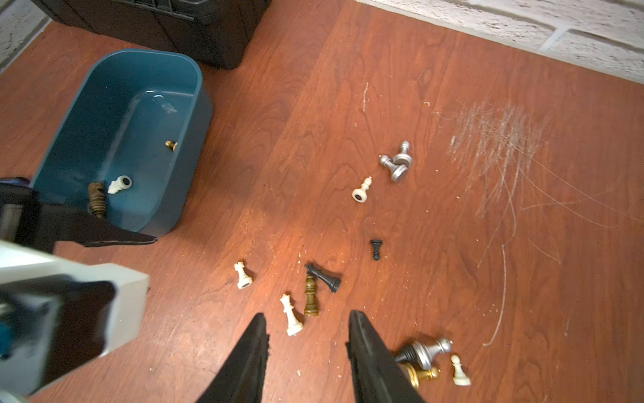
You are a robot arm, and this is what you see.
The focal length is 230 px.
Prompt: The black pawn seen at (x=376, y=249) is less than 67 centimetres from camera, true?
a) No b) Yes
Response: b

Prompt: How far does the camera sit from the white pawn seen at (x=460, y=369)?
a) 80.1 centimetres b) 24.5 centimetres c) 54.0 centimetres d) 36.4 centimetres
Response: b

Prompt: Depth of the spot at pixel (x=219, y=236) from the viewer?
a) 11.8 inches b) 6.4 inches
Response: a

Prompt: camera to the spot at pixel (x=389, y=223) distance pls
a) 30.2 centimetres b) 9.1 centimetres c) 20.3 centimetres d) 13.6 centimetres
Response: a

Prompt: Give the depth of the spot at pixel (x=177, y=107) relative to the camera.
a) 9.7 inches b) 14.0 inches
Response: b

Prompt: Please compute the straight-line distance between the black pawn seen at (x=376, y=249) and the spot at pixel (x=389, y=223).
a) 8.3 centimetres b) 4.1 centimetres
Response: b

